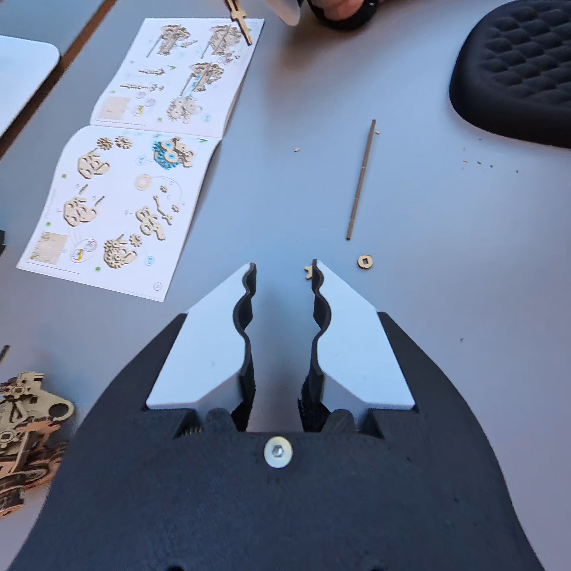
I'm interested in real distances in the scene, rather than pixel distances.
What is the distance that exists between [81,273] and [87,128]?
0.494 ft

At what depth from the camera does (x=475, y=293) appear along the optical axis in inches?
6.22

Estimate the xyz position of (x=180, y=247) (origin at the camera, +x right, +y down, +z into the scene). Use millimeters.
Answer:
(-84, -30, 190)

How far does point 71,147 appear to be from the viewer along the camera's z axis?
0.221 metres

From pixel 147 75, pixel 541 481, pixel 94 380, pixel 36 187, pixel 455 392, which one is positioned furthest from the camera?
pixel 147 75

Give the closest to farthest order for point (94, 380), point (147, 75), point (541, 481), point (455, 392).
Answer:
point (455, 392)
point (541, 481)
point (94, 380)
point (147, 75)

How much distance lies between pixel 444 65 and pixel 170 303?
0.306m

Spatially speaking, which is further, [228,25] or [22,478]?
[228,25]

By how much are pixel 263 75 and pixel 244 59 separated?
0.031 m

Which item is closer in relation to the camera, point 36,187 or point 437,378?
point 437,378

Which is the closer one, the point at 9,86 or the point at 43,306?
the point at 43,306

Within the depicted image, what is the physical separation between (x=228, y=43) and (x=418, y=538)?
0.366 meters

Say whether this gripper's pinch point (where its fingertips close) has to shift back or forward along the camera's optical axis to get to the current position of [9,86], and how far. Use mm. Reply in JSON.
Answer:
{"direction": "forward", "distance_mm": 110}

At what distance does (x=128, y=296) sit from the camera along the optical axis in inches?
7.28

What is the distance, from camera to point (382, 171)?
0.190 m

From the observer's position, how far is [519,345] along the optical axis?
5.79 inches

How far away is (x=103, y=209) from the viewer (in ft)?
0.674

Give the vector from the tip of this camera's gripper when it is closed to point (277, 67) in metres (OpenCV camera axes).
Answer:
(-0.008, -0.197, 0.079)

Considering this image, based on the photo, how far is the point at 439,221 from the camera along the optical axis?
6.84 inches

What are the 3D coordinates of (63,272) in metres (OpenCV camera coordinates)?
(-0.182, -0.010, 0.197)

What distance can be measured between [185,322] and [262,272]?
3.71 inches

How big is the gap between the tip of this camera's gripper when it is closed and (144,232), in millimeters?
127

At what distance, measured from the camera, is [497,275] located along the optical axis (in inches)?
6.28

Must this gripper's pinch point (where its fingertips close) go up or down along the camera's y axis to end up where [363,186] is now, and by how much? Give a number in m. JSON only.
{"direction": "up", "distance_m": 0.063}

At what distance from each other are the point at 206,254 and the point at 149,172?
9.3 centimetres

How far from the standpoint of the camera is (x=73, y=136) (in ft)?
0.740

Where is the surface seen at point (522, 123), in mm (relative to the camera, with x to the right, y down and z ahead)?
(173, -118, 175)
